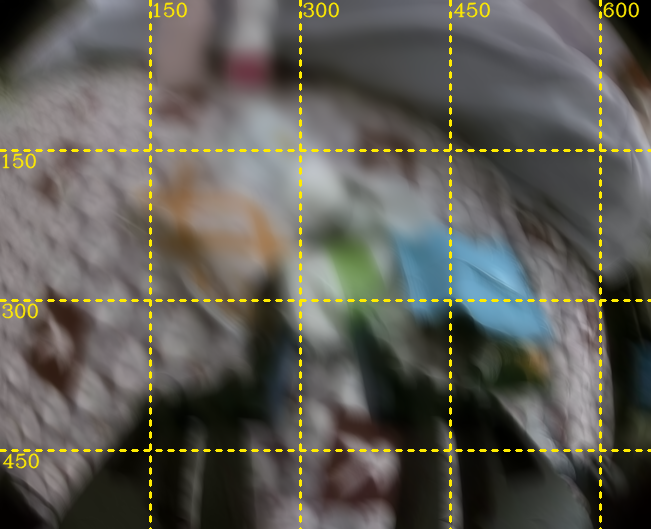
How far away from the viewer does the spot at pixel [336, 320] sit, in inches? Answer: 4.4 inches
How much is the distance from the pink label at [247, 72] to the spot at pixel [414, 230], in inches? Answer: 8.6 inches
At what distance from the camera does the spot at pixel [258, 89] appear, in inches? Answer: 8.0 inches
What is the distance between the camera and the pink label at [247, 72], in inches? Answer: 7.2 inches
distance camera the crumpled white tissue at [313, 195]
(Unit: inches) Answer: 4.5 inches
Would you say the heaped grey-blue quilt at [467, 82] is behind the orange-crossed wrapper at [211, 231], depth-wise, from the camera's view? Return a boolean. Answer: True
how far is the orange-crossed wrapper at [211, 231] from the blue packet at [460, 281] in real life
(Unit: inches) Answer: 4.5 inches
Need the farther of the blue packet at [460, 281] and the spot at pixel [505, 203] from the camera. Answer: The spot at pixel [505, 203]
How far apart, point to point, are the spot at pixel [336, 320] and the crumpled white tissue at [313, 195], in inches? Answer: 2.3 inches
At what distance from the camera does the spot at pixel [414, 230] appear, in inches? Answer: 4.7 inches
